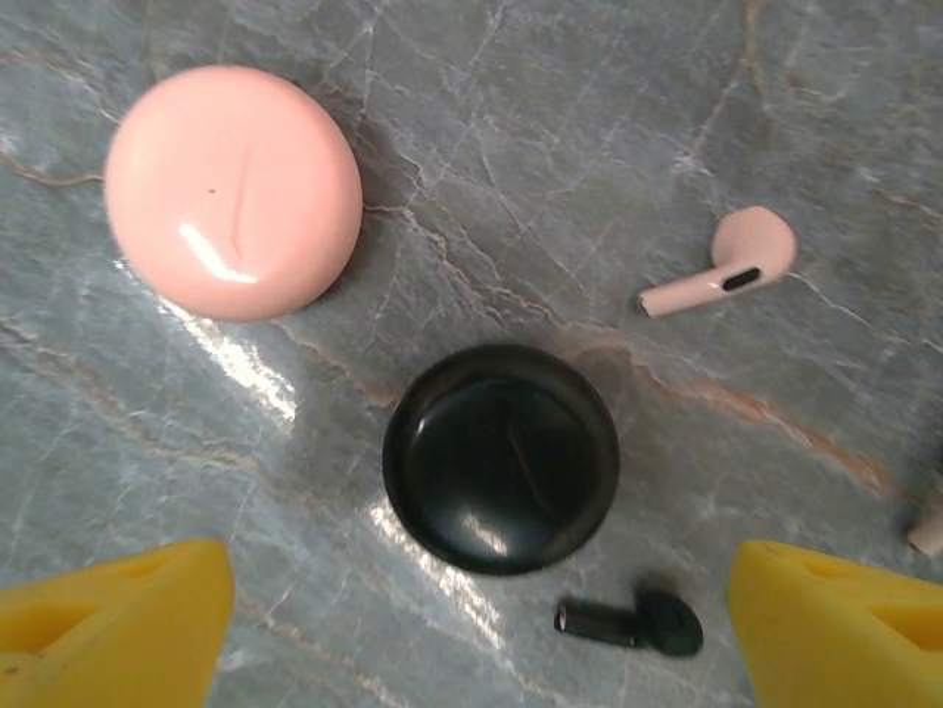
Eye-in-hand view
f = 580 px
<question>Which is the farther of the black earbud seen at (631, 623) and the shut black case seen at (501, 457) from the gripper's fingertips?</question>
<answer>black earbud</answer>
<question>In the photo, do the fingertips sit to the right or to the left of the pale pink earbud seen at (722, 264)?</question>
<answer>left</answer>
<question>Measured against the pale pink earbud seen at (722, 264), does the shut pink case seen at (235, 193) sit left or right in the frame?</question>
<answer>left</answer>
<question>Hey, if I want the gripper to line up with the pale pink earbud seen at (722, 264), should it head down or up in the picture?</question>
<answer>up</answer>
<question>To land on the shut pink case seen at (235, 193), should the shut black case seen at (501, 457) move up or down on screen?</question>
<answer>up</answer>
